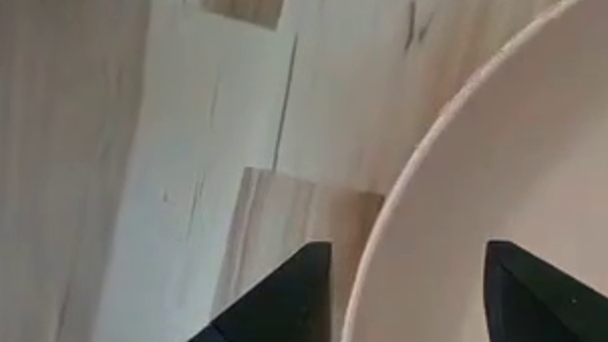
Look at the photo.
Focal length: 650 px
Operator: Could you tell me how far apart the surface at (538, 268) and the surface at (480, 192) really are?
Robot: The actual distance between the surface at (538, 268) and the surface at (480, 192) is close to 11.7 cm.
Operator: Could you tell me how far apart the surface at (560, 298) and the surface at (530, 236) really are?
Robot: The actual distance between the surface at (560, 298) and the surface at (530, 236) is close to 13.9 cm.
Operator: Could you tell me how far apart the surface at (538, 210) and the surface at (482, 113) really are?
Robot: The actual distance between the surface at (538, 210) and the surface at (482, 113) is close to 4.1 cm.
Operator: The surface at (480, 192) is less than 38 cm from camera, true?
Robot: yes
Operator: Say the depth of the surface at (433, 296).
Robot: In this image, the depth of the surface at (433, 296) is roughly 21.3 cm.
